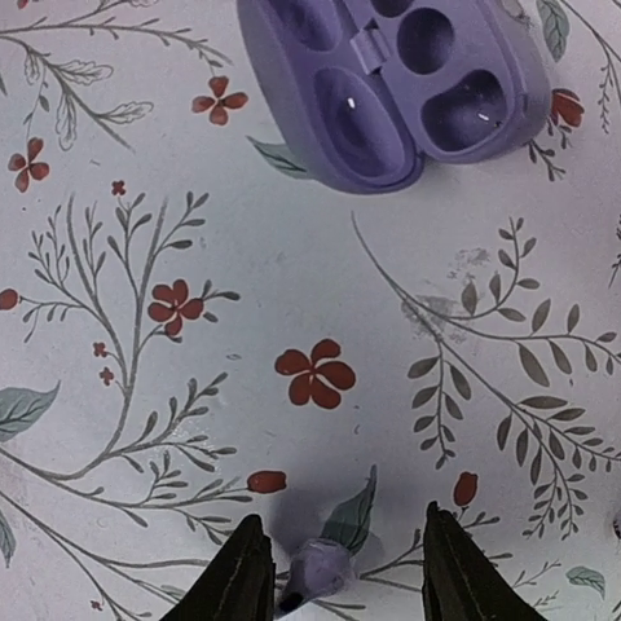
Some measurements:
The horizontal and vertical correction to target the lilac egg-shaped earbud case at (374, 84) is 0.2 inches right and 3.7 inches up.
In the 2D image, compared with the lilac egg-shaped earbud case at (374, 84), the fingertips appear lower.
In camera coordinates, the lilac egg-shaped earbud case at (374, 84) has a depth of 3.3 inches.
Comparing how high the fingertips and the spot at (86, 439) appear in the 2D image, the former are lower.
